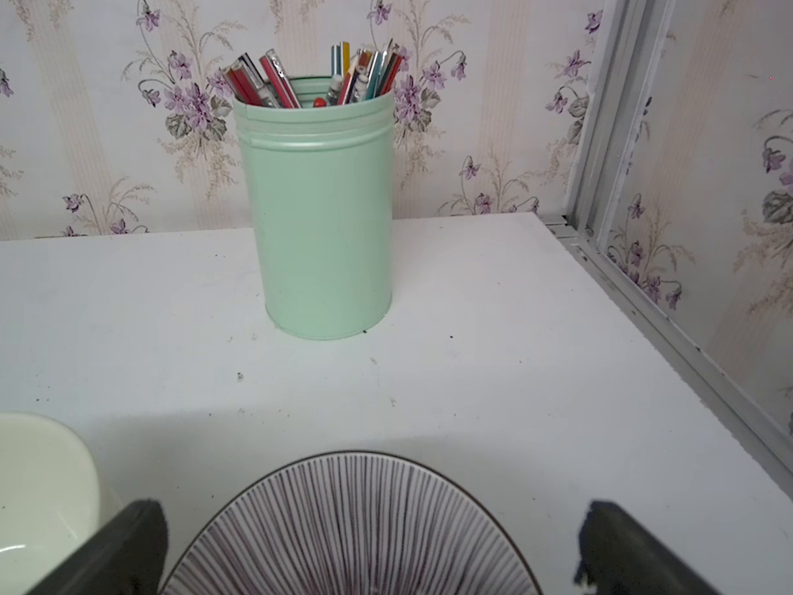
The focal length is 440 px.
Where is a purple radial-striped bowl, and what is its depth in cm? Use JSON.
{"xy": [358, 562], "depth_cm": 16.5}
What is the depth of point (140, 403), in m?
0.28
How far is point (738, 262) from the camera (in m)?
0.35
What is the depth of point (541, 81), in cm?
46.3
